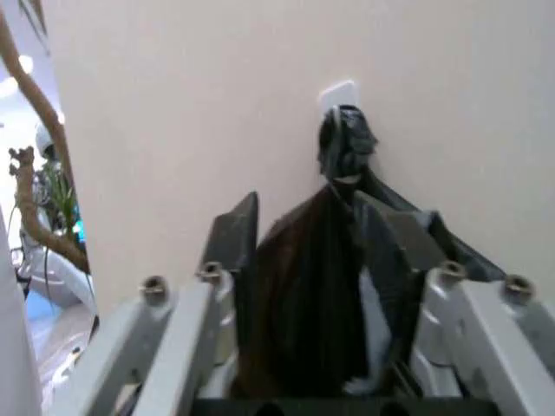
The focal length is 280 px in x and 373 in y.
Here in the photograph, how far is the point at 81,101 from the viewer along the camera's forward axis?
0.531 meters

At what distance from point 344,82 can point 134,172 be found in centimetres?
36.5

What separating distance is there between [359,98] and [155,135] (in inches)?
12.85

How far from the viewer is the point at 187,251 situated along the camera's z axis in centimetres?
44.9

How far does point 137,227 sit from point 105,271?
11.7 centimetres

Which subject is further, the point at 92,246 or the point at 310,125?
the point at 92,246

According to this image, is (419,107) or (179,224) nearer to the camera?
(419,107)

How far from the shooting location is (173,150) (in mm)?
454

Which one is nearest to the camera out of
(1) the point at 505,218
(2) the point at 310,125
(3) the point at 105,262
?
(1) the point at 505,218

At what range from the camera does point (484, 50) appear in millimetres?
288

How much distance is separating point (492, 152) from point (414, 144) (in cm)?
7.5

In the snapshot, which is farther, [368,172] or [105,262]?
[105,262]

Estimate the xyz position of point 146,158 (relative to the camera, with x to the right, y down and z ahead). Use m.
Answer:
(-0.216, -0.065, 0.476)

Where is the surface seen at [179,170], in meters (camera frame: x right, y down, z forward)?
(-0.151, -0.046, 0.449)

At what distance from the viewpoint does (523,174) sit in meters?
0.280

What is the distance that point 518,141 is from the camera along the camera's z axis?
28.0 centimetres

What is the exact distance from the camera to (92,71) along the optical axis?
0.514m

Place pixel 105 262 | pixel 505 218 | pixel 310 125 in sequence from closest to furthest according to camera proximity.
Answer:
pixel 505 218, pixel 310 125, pixel 105 262

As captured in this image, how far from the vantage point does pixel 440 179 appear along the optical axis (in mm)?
313

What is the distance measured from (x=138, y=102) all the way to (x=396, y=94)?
40.6cm

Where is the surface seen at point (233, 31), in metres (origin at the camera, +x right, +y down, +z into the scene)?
(-0.058, -0.190, 0.401)

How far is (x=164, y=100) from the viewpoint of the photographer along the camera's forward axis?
1.499ft

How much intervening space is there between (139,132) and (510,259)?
1.749 ft
